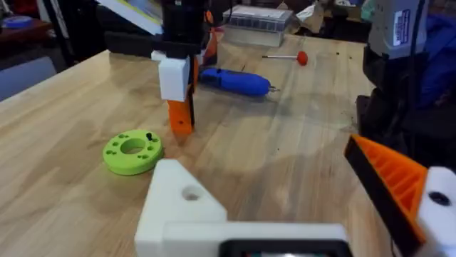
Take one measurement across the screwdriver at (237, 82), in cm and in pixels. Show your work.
Real span ≈ 4.5 cm
Opposite edges: (236, 93), (240, 72)
Span in pixels = sqrt((240 - 236)^2 + (93 - 72)^2) = 21 px
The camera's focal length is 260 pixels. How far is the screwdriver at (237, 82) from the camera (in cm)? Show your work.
Depth = focal length * real span / span in pixels = 260 * 4.5 / 21 = 55.7 cm
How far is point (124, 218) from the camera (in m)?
0.324
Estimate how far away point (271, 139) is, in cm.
45.2
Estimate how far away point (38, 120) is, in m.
0.486
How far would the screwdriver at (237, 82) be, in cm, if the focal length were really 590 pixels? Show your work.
Depth = focal length * real span / span in pixels = 590 * 4.5 / 21 = 126.4 cm
